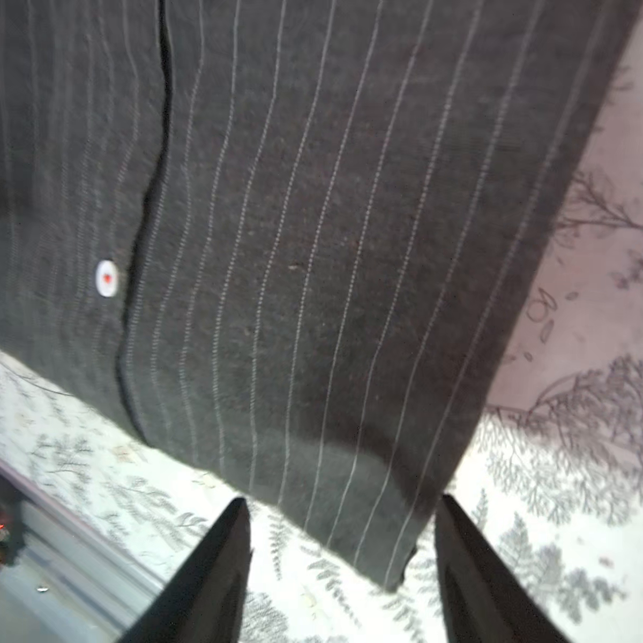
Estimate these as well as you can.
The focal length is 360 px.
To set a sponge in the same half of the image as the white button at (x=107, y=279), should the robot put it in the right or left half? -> left
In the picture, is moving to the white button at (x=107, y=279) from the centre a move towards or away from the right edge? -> away from
